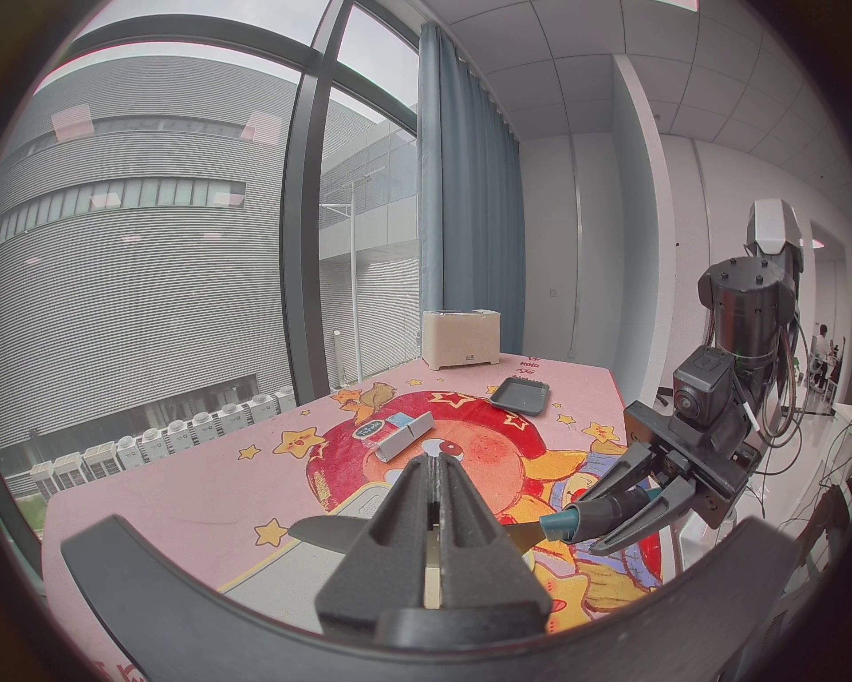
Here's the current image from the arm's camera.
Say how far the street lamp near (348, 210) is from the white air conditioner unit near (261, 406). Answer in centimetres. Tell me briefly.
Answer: Best guess: 88.0 cm.
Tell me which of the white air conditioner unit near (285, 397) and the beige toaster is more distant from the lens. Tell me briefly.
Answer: It would be the white air conditioner unit.
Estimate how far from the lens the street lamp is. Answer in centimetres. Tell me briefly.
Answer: Approximately 91.4 cm.
